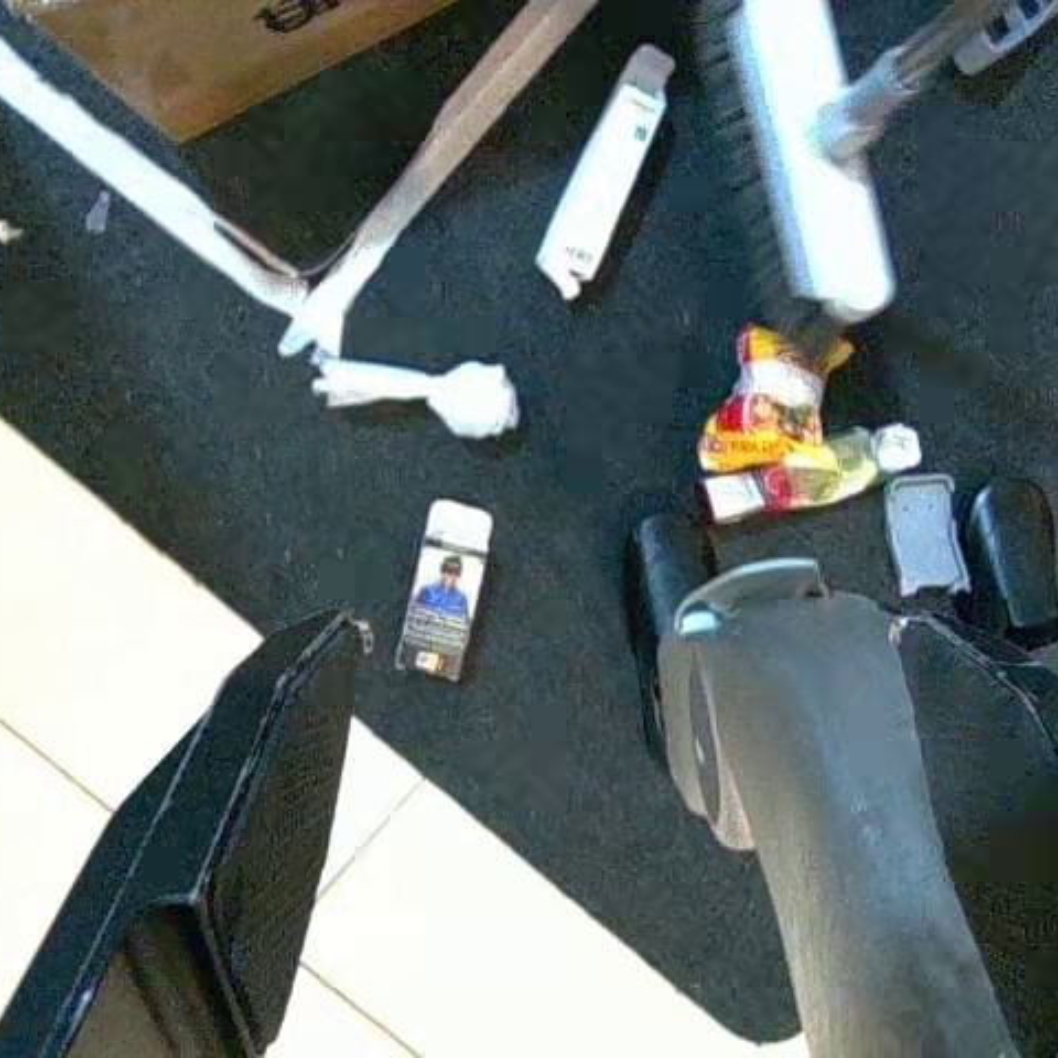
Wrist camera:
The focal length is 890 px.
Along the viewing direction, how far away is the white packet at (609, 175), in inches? 23.5
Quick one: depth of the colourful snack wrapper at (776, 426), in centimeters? 60.8
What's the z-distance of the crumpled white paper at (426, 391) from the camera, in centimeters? 62.1
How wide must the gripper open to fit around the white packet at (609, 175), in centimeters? 4.1
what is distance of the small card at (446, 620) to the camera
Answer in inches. 25.1
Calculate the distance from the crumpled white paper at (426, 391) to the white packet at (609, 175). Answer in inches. 7.5
